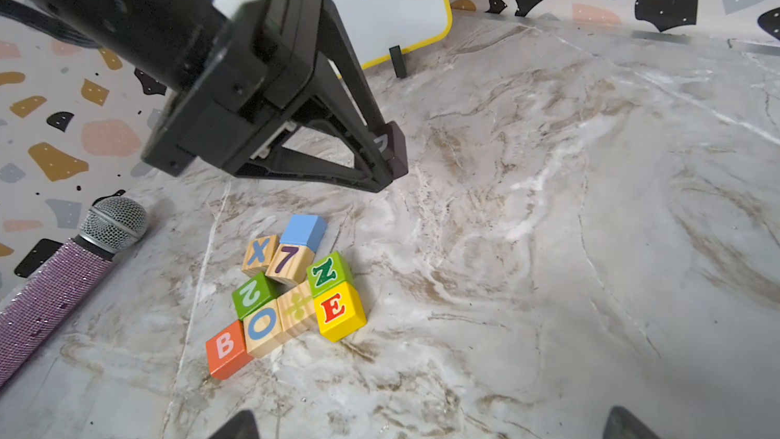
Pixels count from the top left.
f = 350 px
Looking from the bottom of the picture upward, is the block @ x=229, y=356 seen earlier than the microphone?
Answer: Yes
Working rightmost-first in the camera view, which should be grasped before the other, the microphone or the cube @ x=257, y=293?
Answer: The cube
To push the microphone away from the block @ x=229, y=356, which side of the microphone does my hand go on, left or right, from the camera's view?
Answer: Right
If the robot must leave behind whichever item appears nearer the bottom of the photo, which of the block @ x=229, y=356 or the microphone does it take?
Answer: The microphone
